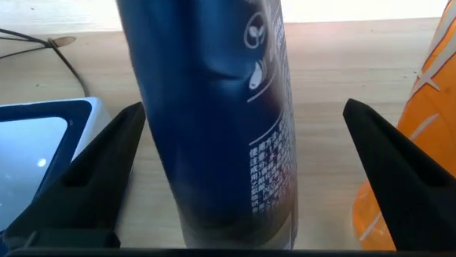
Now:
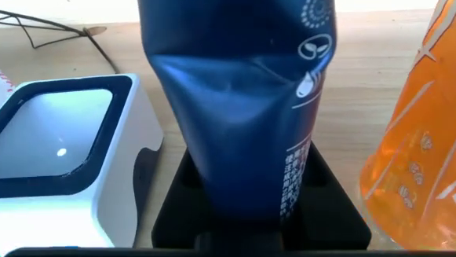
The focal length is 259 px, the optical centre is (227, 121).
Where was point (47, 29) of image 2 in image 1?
[8, 40]
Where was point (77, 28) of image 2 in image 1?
[42, 39]
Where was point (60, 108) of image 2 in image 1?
[3, 140]
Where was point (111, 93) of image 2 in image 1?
[65, 121]
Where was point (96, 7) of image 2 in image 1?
[64, 16]
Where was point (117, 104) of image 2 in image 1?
[72, 133]
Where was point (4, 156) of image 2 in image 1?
out of view
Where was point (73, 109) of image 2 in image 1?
[18, 142]
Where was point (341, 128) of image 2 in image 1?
[327, 147]
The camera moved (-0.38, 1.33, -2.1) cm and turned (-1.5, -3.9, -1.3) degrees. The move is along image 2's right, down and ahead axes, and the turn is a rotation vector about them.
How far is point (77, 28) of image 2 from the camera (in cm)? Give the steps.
In image 1: (42, 39)
Lens distortion: small
With the camera's turn undone = (42, 39) rotated by (1.5, 3.9, 1.3) degrees = (68, 31)
Disparity in x = 68 - 77 = -9 px, too small to triangulate
Depth ≈ 50.1 cm
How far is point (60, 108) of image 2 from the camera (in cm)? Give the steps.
In image 1: (3, 140)
Lens distortion: small
With the camera's turn undone = (3, 140) rotated by (1.5, 3.9, 1.3) degrees = (32, 128)
Disparity in x = 32 - 60 = -28 px
Pixels from centre = 32 - 227 = -195 px
Depth = (focal length · move right - pixels from centre · move ahead) / disparity = (259 · (-0.38) - (-195) · (-2.1)) / (-28) = (-98.42 - 409.5) / (-28) = -507.92 / (-28) = 18.1 cm
